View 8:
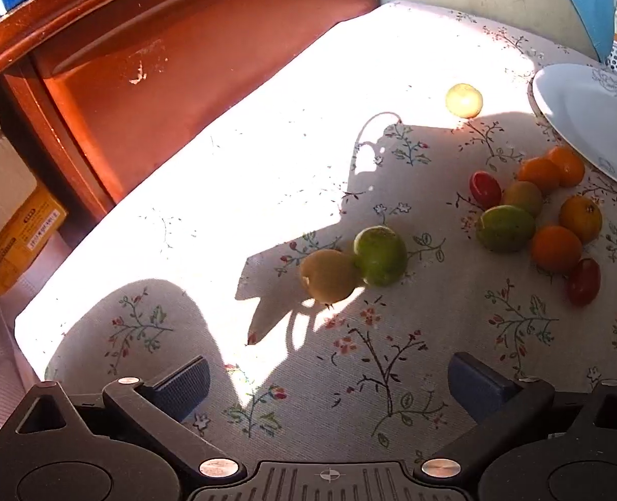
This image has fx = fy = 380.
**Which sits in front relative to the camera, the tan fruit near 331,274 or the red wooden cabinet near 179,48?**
Looks like the tan fruit.

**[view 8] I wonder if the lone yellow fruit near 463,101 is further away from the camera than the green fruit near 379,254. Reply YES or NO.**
YES.

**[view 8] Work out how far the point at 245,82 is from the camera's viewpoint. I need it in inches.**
I'd say 13.2 inches.

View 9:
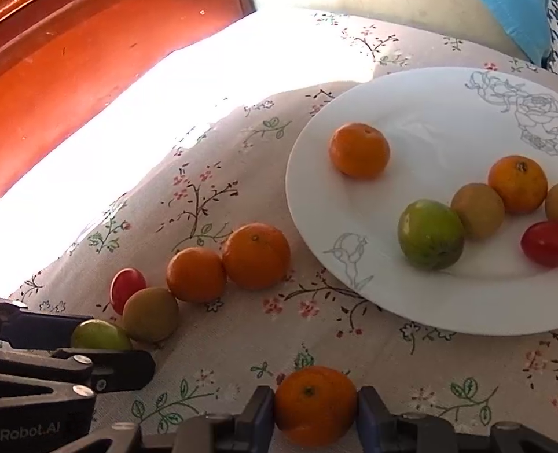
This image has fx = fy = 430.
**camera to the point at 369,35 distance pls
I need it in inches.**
13.8 inches, roughly.

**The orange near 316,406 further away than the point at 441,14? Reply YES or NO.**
NO.

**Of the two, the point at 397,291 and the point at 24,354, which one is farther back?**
Looks like the point at 397,291.

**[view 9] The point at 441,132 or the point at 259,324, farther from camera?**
The point at 441,132 is the more distant one.

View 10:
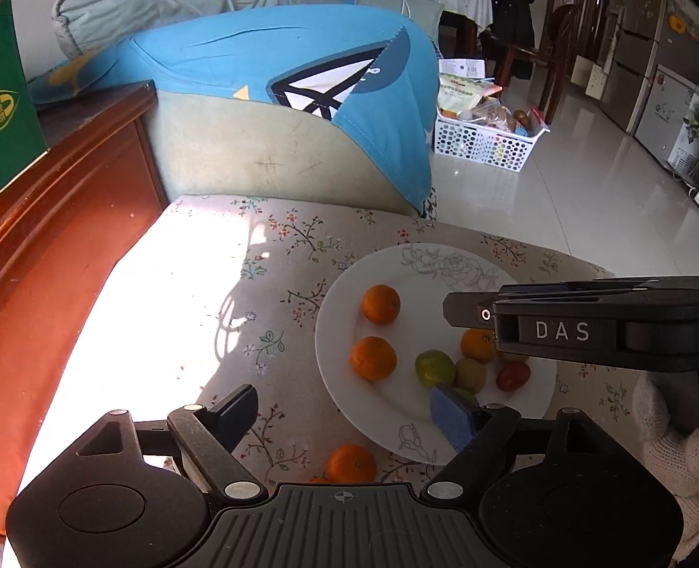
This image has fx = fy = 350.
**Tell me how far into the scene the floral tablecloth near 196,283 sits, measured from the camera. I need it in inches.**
It's 12.1 inches away.

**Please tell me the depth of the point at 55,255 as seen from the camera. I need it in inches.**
Close to 8.9 inches.

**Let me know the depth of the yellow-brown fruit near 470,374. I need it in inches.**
About 9.1 inches from the camera.

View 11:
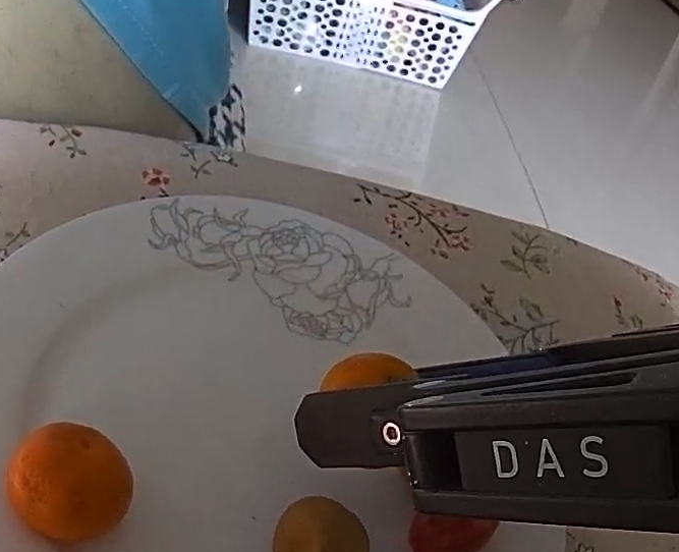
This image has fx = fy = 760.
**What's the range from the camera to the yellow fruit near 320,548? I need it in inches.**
It's roughly 7.3 inches from the lens.

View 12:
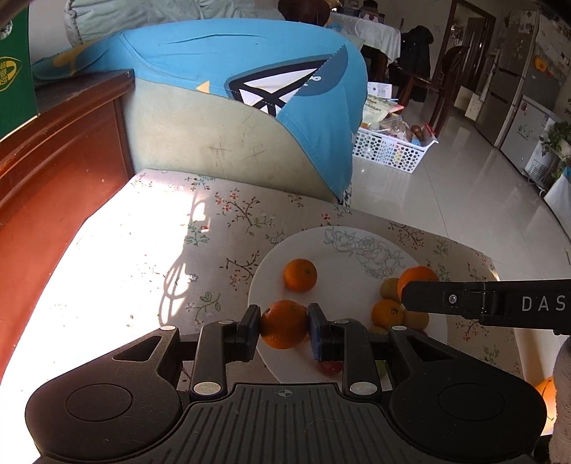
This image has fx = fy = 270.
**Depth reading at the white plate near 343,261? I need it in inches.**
Approximately 11.2 inches.

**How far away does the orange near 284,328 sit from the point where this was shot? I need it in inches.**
5.1 inches.

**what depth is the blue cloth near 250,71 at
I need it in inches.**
Depth: 9.6 inches.

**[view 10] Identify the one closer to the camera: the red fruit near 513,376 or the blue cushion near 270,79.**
The red fruit is nearer the lens.

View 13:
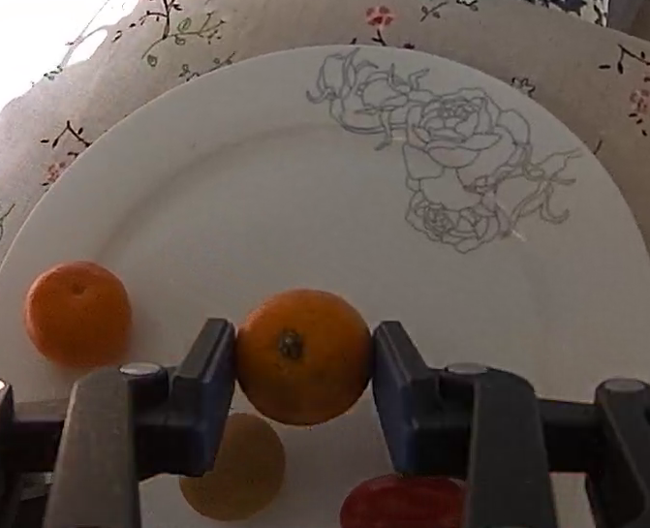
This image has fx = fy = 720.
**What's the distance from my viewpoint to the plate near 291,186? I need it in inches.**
Roughly 9.2 inches.

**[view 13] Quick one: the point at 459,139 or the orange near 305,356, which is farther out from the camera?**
The point at 459,139 is deeper.

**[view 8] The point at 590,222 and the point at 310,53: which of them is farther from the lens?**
The point at 310,53 sits farther back.

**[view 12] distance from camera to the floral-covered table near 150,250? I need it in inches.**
It's about 10.4 inches away.

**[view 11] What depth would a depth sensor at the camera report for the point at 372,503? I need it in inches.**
Estimated at 8.8 inches.

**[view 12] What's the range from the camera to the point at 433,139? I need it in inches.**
Around 38.6 inches.

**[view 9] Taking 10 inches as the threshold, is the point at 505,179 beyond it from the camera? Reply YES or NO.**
NO.

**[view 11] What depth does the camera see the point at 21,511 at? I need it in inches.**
Roughly 6.8 inches.

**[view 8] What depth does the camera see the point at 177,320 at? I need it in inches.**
Depth: 8.0 inches.

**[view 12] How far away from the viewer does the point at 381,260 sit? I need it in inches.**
I'd say 11.3 inches.

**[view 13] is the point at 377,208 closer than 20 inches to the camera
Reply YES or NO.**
YES.

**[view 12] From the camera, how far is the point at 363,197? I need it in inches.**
Maybe 39.5 inches.

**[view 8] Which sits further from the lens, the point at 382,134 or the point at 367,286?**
The point at 382,134 is deeper.

